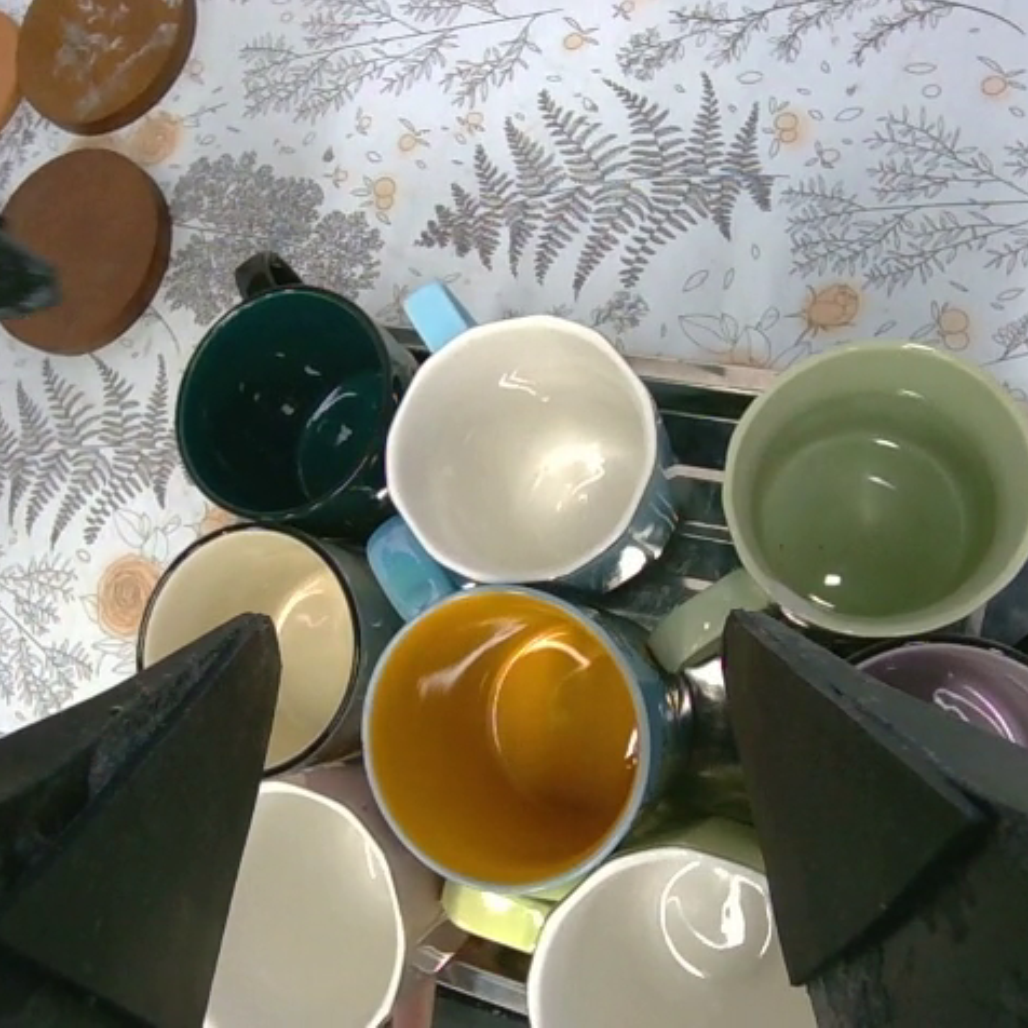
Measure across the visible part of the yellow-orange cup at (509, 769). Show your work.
Actual size ≈ 8.4 cm
Endpoints: (501, 590), (515, 892)
Apparent size = √((515 - 501)² + (892 - 590)²) = 302 px
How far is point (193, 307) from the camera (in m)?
0.462
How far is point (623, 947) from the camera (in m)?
0.261
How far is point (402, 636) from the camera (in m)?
0.273
